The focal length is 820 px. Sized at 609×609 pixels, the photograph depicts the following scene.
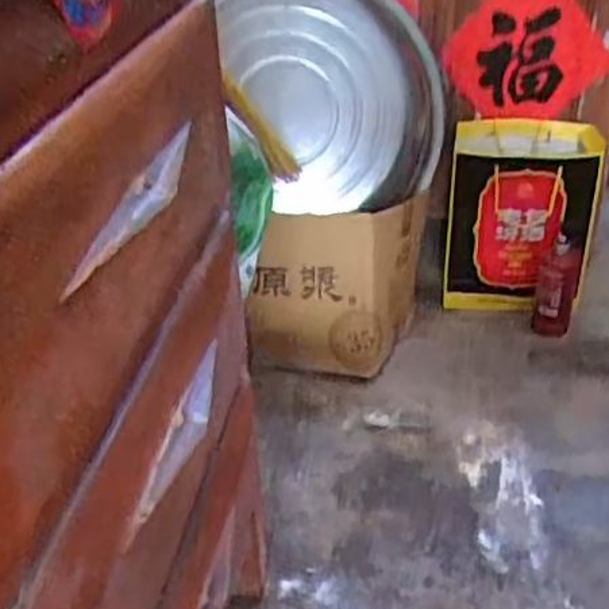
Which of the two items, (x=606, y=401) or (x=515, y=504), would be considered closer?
(x=515, y=504)

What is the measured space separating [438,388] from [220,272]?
0.728 m

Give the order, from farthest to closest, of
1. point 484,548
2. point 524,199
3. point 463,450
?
point 524,199
point 463,450
point 484,548

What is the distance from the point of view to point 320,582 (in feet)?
3.330

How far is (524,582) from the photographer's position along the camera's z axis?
1014 millimetres

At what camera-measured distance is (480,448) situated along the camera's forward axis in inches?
47.28

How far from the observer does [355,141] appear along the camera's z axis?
4.581 feet

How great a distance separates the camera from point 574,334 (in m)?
1.455

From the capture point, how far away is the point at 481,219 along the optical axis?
4.530 feet

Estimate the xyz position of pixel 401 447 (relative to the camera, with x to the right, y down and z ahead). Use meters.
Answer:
(0.152, 0.223, 1.254)

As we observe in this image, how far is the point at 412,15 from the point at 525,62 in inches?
8.54

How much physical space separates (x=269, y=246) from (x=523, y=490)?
21.07 inches

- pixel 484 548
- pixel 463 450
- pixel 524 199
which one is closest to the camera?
pixel 484 548

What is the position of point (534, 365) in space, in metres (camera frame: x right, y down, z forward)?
(0.396, 0.105, 1.396)

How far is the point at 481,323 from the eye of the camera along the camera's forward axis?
1467 millimetres

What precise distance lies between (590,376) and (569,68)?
1.714ft

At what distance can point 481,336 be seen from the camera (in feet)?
4.767

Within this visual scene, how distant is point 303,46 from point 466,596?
31.67 inches

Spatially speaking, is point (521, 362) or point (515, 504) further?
point (521, 362)

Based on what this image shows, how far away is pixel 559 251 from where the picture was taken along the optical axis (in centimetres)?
139.2

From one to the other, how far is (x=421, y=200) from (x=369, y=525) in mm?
561

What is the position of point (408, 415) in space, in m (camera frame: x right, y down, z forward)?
(0.168, 0.179, 1.304)

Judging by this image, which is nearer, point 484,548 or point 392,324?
point 484,548
